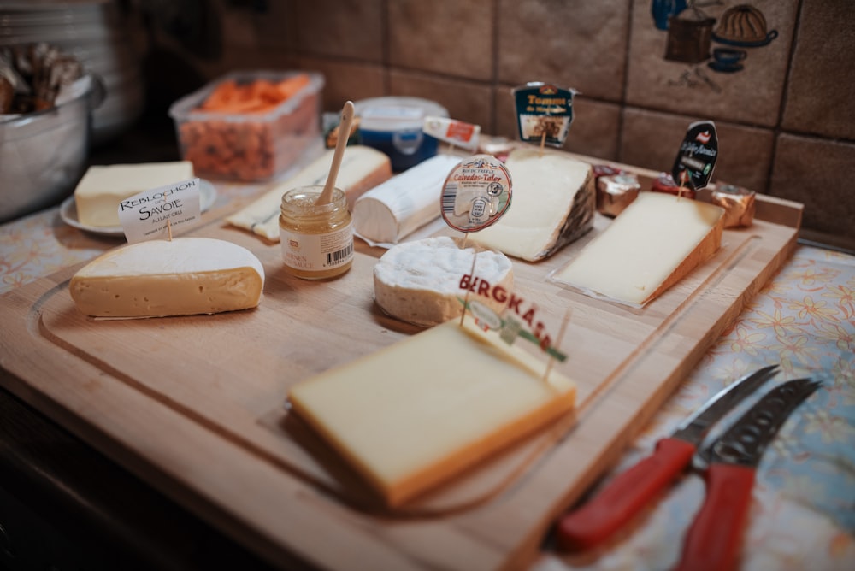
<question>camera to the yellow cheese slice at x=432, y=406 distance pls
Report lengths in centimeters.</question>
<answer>roughly 63.9 centimeters</answer>
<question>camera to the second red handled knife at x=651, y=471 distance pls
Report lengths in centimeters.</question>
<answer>roughly 63.0 centimeters</answer>
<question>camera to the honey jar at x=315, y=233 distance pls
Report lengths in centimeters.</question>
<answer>roughly 79.3 centimeters</answer>
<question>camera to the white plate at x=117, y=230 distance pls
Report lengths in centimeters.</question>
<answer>roughly 87.9 centimeters</answer>
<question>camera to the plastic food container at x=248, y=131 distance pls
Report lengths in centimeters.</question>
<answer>roughly 99.1 centimeters</answer>
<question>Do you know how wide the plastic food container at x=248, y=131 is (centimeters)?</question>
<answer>roughly 13.6 centimeters</answer>
